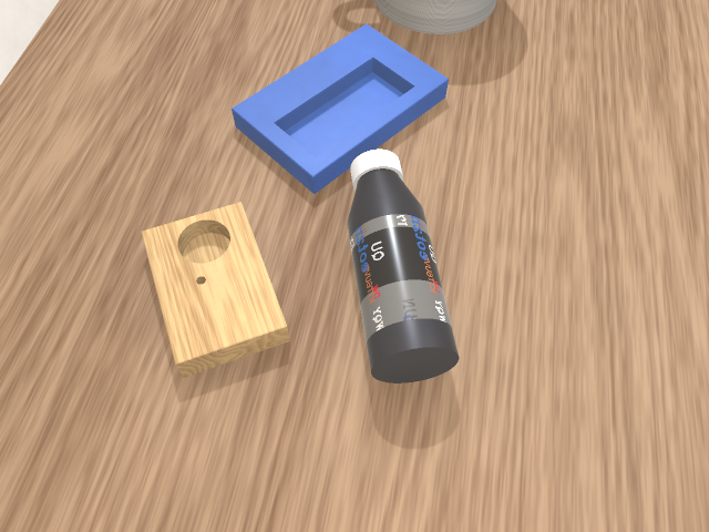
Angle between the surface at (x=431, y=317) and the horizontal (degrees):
26
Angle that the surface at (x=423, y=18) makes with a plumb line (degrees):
0
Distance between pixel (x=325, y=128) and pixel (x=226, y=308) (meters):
0.151
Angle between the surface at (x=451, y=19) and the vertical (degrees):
0
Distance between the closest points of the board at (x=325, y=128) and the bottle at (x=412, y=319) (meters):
0.015
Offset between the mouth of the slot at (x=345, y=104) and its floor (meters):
0.013
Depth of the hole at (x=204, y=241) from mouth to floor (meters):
0.013
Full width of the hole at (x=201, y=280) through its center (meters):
0.005
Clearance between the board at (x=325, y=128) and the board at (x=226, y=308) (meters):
0.043
